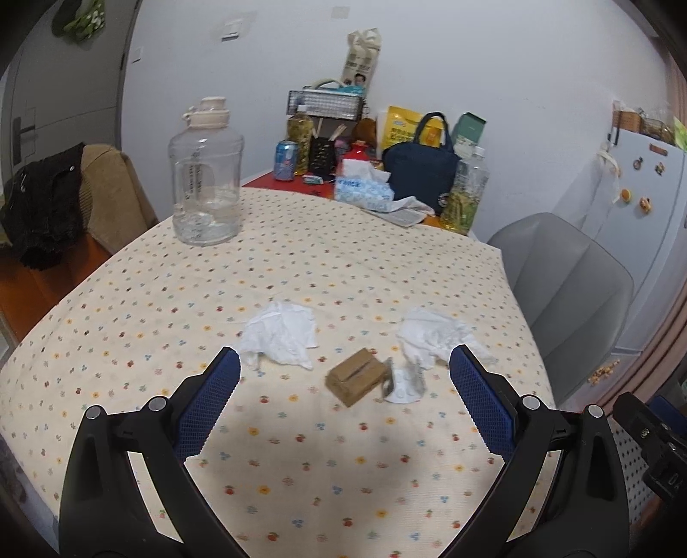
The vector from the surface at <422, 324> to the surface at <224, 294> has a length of 237 mm.
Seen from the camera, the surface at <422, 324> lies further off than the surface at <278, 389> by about 76 mm.
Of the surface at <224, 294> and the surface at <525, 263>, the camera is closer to the surface at <224, 294>.
